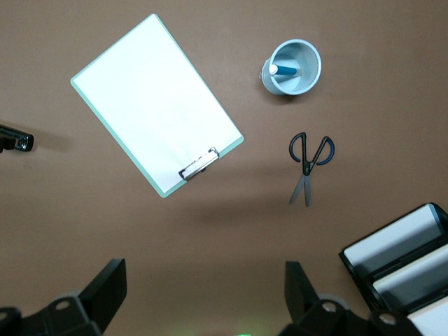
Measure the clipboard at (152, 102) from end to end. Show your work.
Actual size ≈ 31.0 cm
Edges: (111, 46), (202, 170)
Size in the image = √((202 - 111)² + (170 - 46)²) = 154 px
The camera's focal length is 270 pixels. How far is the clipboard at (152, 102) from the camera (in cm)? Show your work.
Distance from the camera = focal length × actual size / size in the image = 270 × 31.0 / 154 = 54.4 cm
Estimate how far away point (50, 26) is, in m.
0.531
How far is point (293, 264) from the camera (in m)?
0.139
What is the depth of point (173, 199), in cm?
59.8
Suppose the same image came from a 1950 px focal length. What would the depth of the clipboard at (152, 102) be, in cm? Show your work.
Distance from the camera = focal length × actual size / size in the image = 1950 × 31.0 / 154 = 392.5 cm
